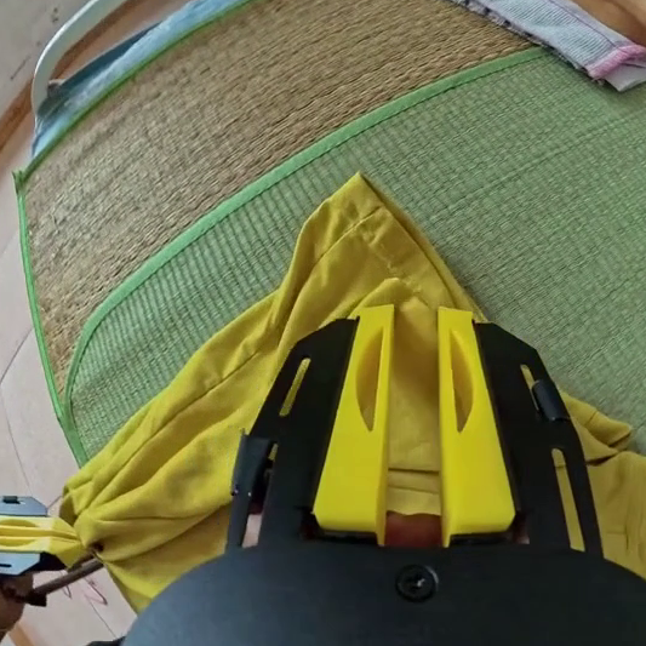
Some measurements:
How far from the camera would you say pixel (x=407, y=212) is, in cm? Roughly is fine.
23 centimeters.
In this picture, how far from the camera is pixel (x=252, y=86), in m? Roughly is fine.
Roughly 0.30 meters.
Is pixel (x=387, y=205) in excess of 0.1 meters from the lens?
yep
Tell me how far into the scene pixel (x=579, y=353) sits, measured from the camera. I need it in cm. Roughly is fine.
Depth: 19 centimeters.
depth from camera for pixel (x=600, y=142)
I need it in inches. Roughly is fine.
Estimated at 8 inches.
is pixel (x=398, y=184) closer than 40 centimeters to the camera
yep
